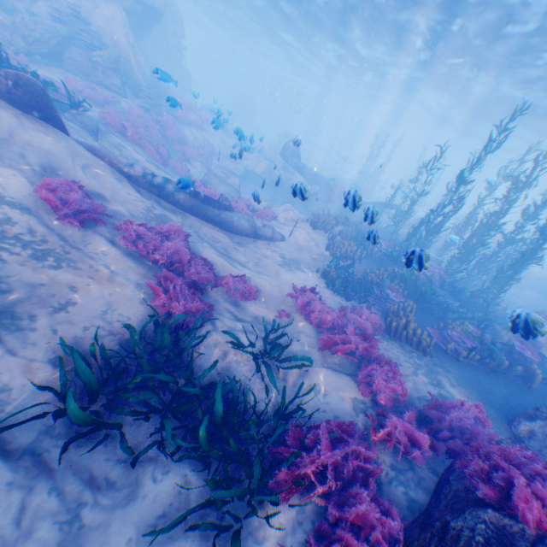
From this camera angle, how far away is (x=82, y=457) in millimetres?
3686

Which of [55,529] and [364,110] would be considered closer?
[55,529]

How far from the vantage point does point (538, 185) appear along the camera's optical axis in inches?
1929

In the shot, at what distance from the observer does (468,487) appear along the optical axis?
13.1 feet

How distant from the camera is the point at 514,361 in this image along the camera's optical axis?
27.4 ft

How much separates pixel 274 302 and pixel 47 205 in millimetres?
6236

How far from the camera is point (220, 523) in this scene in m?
3.69

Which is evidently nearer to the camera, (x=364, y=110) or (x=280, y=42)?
(x=280, y=42)

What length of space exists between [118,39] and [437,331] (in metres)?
25.4

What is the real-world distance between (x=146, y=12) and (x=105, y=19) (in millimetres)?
5179

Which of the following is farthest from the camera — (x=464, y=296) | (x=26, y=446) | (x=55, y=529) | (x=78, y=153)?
(x=464, y=296)

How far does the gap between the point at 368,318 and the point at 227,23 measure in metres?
49.6

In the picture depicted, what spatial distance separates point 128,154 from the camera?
11.1 m

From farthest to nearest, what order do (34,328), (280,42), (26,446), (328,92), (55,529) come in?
1. (328,92)
2. (280,42)
3. (34,328)
4. (26,446)
5. (55,529)

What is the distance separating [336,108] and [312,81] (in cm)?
2625

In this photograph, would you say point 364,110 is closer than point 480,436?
No

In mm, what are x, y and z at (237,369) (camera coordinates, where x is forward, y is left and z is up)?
(5816, 772, -2045)

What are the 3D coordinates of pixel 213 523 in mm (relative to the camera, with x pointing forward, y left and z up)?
(3494, 770, -3194)

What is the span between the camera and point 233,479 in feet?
13.3

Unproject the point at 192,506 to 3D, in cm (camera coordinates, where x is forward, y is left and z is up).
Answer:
(349, 103, -297)

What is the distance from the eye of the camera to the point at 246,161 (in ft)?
79.7

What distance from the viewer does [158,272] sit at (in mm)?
7121

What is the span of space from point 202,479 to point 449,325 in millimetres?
8898
